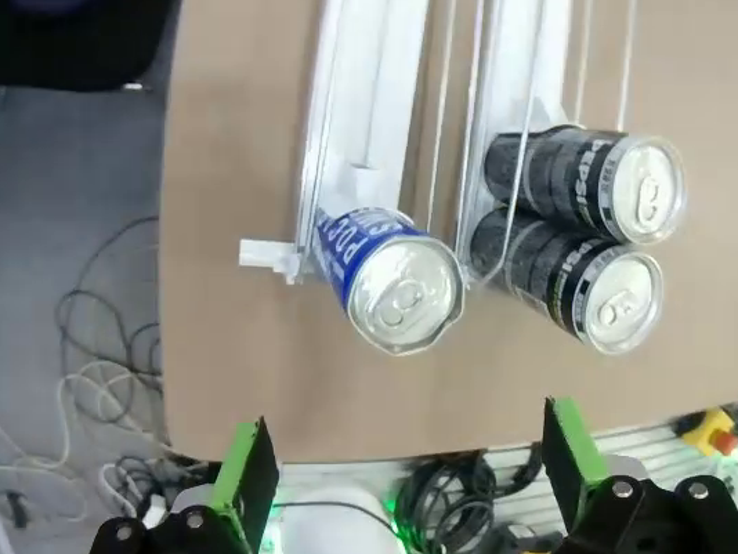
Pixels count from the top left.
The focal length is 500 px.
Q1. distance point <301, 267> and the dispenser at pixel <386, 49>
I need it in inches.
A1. Around 6.0 in, point to point.

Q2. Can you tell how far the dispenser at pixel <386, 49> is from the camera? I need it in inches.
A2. 12.0 in.

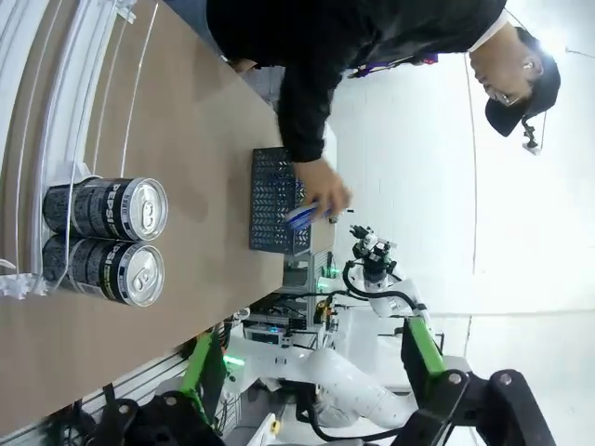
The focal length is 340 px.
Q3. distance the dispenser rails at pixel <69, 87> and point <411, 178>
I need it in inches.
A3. Around 163.3 in, point to point.

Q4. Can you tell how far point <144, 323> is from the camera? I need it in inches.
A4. 19.0 in.

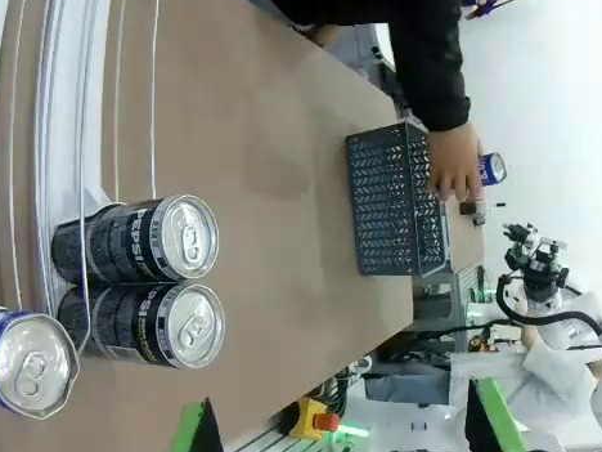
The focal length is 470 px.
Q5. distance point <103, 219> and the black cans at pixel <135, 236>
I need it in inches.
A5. Around 1.8 in, point to point.

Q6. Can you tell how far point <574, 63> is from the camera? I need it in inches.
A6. 136.8 in.

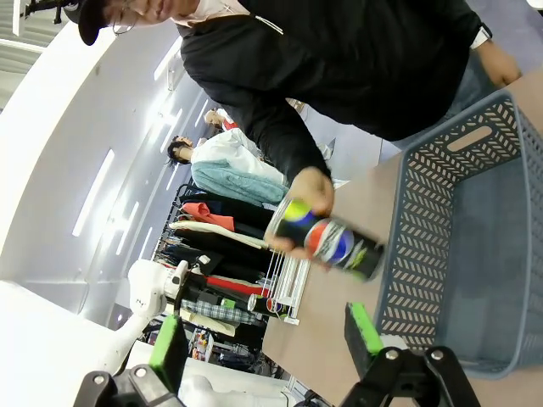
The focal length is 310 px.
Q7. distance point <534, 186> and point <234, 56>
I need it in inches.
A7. Around 22.1 in, point to point.

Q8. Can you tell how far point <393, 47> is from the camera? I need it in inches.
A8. 19.8 in.

